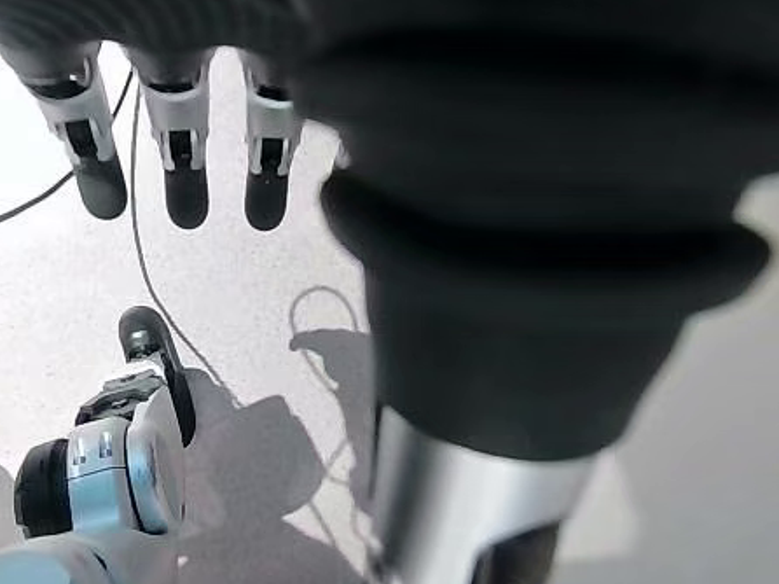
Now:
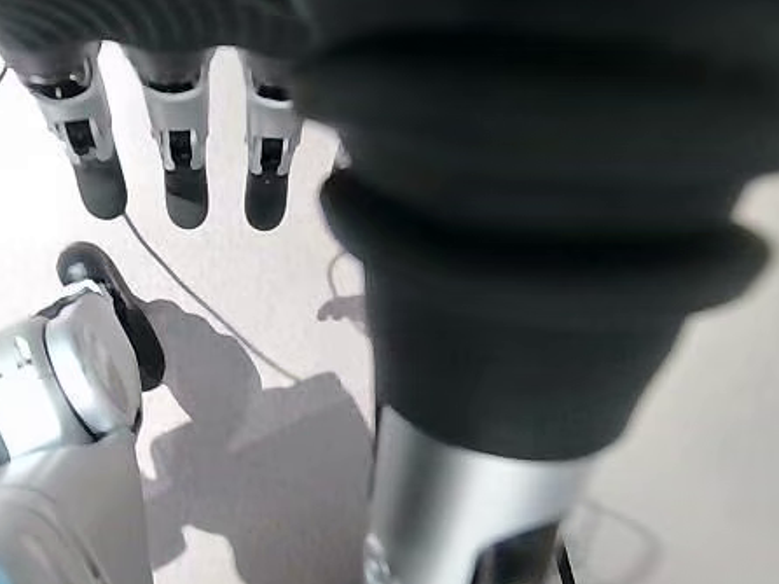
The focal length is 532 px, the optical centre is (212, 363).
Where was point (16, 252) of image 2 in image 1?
[74, 300]
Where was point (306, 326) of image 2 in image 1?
[324, 412]
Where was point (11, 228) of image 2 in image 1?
[75, 278]
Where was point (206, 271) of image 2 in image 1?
[242, 346]
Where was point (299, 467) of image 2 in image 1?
[294, 543]
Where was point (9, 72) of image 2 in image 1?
hidden
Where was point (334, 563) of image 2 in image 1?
out of view
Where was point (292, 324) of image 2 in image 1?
[311, 408]
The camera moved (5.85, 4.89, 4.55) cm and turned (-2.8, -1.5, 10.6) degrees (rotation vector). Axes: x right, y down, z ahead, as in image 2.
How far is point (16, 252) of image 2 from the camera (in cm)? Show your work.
Same point in image 1: (74, 300)
Lens distortion: small
Corrected for the turn = (74, 300) rotated by (2.8, 1.5, -10.6) degrees = (76, 299)
Shift in x = 76 - 16 = 60 px
Pixels from centre = 76 - 212 = -136 px
Depth = (focal length * move right - pixels from centre * move ahead) / shift = (532 * 5.85 - (-136) * 4.55) / 60 = (3112.2 - (-618.8)) / 60 = 3731 / 60 = 62.2 cm
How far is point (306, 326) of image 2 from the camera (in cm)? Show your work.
Same point in image 1: (324, 412)
Lens distortion: small
Corrected for the turn = (324, 412) rotated by (2.8, 1.5, -10.6) degrees = (343, 363)
Shift in x = 343 - 306 = 37 px
Pixels from centre = 343 - 212 = 131 px
Depth = (focal length * move right - pixels from centre * move ahead) / shift = (532 * 5.85 - 131 * 4.55) / 37 = (3112.2 - 596.05) / 37 = 2516.15 / 37 = 68.0 cm
